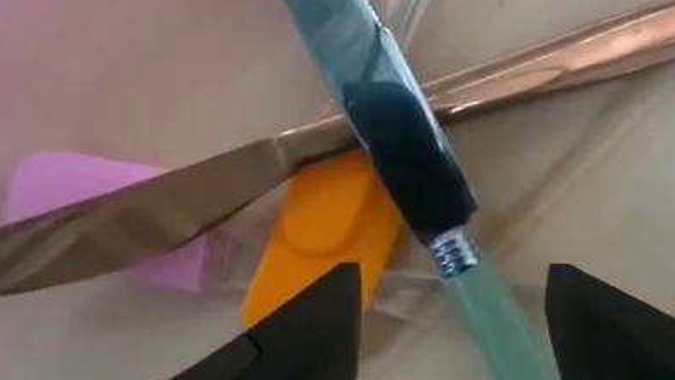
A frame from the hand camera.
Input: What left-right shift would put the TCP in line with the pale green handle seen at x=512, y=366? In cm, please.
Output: right 1.8cm
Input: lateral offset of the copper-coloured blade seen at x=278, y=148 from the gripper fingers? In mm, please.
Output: left 42mm
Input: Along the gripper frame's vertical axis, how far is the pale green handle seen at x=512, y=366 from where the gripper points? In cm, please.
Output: down 3.8cm
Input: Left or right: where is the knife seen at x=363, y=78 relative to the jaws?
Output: left
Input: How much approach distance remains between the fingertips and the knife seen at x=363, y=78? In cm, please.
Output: 3.2cm
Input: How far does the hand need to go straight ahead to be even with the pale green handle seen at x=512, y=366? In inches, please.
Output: 1.0in
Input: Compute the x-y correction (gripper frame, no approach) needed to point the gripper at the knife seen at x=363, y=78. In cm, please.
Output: left 1.9cm, up 3.5cm
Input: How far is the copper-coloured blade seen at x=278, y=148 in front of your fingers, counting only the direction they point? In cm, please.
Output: 4.0cm
